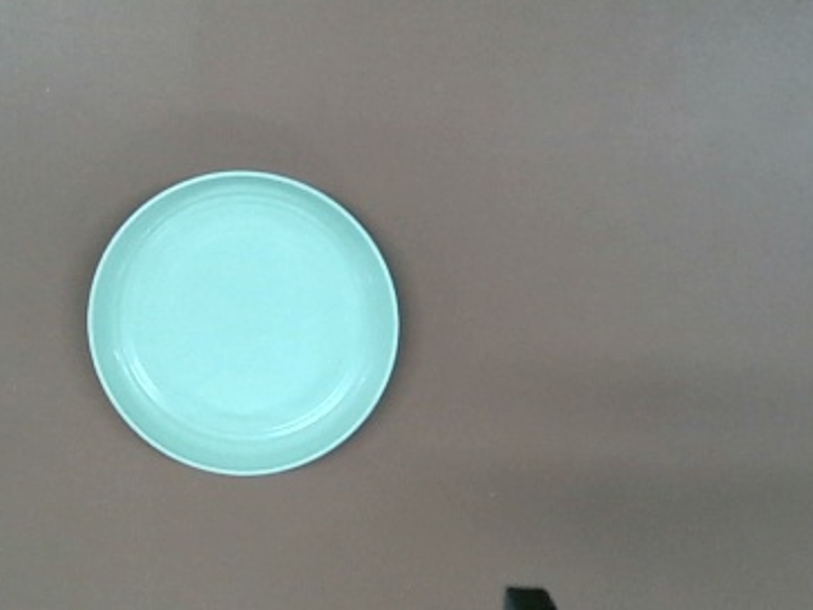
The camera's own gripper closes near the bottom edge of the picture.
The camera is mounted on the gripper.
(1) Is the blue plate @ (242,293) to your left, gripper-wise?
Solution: Yes.
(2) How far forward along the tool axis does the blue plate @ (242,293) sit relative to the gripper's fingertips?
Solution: About 0.410 meters.
